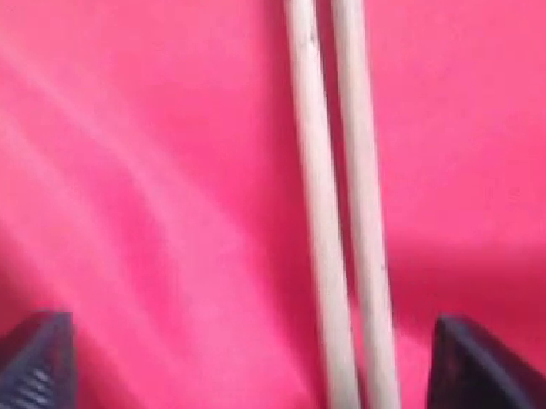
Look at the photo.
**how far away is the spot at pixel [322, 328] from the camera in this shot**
~151 millimetres.

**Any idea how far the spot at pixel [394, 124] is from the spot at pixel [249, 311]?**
~53 millimetres.

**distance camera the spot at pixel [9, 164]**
~155 millimetres.

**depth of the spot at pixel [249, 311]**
~159 millimetres.

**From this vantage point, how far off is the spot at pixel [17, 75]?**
~154 millimetres.

